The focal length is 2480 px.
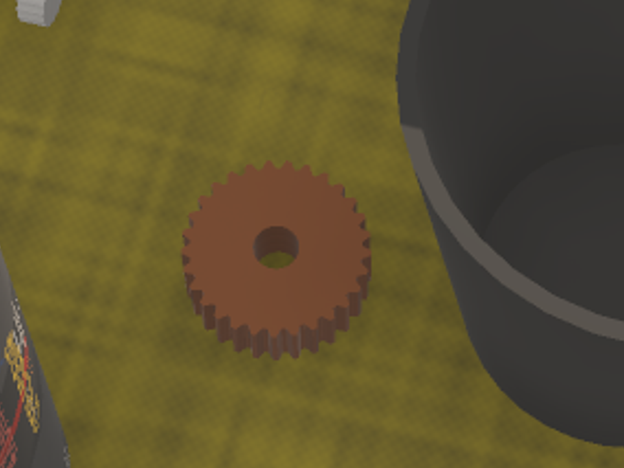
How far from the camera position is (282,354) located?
458mm

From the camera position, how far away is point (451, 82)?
411 mm

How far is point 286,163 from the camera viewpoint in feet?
1.50

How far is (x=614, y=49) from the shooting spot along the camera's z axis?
0.44 metres
